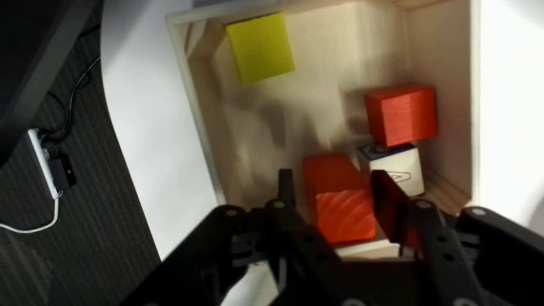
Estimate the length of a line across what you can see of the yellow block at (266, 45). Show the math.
Actual span ~ 3.0 cm
Edge pixels: (232, 54), (288, 40)
Apparent span = sqrt((288 - 232)**2 + (54 - 40)**2) = 58 px
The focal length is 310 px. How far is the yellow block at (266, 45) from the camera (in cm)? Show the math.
Distance from the camera = focal length * actual span / apparent span = 310 * 3.0 / 58 = 16.0 cm
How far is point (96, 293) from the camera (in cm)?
121.1
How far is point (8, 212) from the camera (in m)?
1.081
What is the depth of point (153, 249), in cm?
115.4
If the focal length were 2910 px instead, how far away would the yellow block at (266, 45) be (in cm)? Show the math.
Distance from the camera = focal length * actual span / apparent span = 2910 * 3.0 / 58 = 150.5 cm
